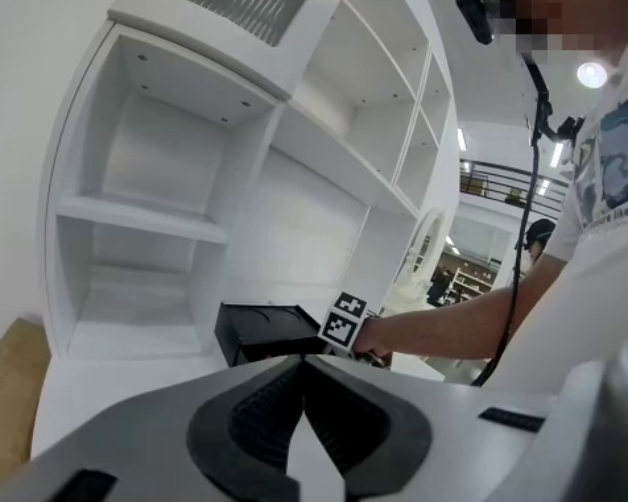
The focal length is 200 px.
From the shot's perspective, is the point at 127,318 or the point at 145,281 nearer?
the point at 127,318

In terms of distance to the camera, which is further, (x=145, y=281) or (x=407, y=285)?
(x=407, y=285)

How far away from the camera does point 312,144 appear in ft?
1.434

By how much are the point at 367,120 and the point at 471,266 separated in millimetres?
5404

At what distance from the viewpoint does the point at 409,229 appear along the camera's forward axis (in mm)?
797

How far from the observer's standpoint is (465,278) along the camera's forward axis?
4441 mm

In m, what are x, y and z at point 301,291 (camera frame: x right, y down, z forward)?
(-0.052, 0.170, 0.812)

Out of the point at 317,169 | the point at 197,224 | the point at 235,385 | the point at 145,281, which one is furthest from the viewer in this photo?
the point at 317,169

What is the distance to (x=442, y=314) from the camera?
279 millimetres

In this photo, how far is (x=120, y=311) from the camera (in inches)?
12.50

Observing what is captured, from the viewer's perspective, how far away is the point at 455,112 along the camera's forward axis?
144.2 centimetres

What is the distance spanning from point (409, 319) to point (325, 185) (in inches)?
22.00

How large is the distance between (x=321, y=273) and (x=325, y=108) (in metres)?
0.636

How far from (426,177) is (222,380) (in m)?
0.932

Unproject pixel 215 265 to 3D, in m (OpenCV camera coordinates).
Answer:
(-0.179, 0.026, 0.337)

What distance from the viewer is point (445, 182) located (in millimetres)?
1617

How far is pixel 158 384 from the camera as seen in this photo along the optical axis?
0.774 ft

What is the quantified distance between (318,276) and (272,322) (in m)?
0.410

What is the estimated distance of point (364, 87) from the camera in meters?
0.556

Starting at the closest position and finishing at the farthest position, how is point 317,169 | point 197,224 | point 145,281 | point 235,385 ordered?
point 235,385 → point 197,224 → point 145,281 → point 317,169

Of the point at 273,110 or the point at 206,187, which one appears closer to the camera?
the point at 273,110

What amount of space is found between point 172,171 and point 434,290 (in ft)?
12.315

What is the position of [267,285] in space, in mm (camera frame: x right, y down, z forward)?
(-167, 122, 689)
